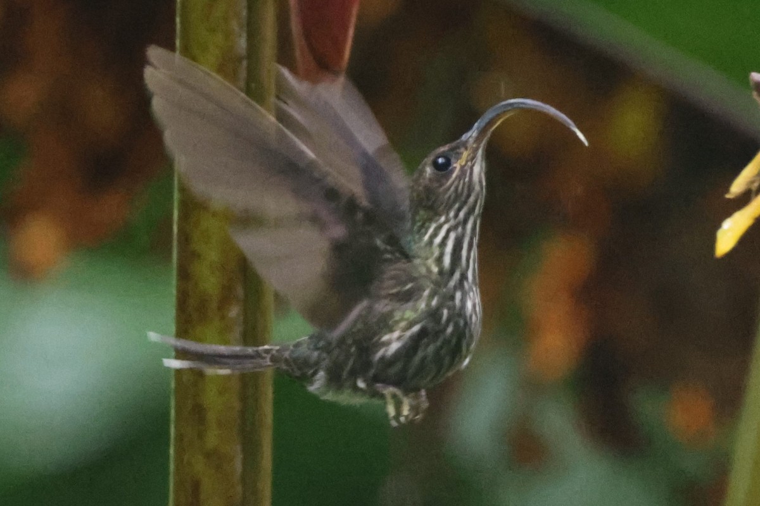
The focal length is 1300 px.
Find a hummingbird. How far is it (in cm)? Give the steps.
Position in the image: (335, 228)
Opposite edges: (153, 46), (460, 368)
Size in pixels = √((460 - 153)² + (368 - 46)²) = 445 px
True size ≈ 10.3 cm
Depth = focal length × true size / size in pixels = 1300 × 10.3 / 445 = 30.1 cm
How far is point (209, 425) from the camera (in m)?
0.295
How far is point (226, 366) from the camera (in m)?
0.292
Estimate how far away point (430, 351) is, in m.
0.305
